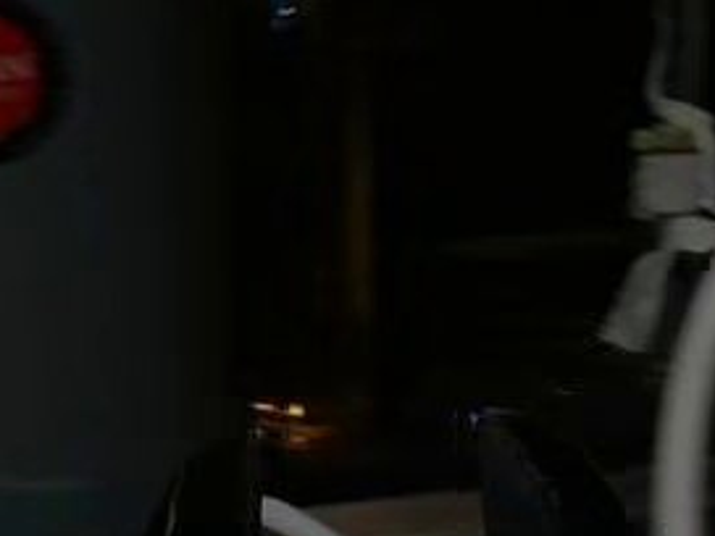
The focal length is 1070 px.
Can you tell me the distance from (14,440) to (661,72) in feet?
0.962

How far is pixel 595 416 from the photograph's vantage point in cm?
45.0

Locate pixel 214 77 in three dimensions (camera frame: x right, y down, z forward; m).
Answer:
(-0.044, -0.058, 0.321)

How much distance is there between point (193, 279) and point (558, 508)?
0.255 metres

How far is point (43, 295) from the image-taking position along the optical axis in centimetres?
30.8

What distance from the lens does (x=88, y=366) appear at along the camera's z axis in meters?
0.318

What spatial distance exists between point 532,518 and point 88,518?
0.887ft

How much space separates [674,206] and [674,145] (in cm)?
2.4

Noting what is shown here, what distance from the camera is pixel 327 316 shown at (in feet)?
1.333

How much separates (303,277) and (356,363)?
0.143 feet

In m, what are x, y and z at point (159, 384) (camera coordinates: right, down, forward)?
(-0.063, 0.037, 0.332)

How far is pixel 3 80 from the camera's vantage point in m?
0.283

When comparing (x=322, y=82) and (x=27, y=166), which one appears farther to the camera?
(x=322, y=82)

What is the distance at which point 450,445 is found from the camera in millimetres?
433

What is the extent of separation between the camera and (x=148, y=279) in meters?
0.319

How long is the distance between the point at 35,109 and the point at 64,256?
44mm

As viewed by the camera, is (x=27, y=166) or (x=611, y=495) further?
(x=27, y=166)

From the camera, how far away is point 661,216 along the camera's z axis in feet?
1.443

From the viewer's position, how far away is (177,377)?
1.106 feet

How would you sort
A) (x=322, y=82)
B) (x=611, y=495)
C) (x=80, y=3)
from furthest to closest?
(x=322, y=82) > (x=80, y=3) > (x=611, y=495)

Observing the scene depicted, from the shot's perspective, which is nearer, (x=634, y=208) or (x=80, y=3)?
(x=80, y=3)

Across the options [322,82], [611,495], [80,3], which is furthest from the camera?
[322,82]

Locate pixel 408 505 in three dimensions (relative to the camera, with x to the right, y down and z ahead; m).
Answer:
(0.019, 0.091, 0.407)
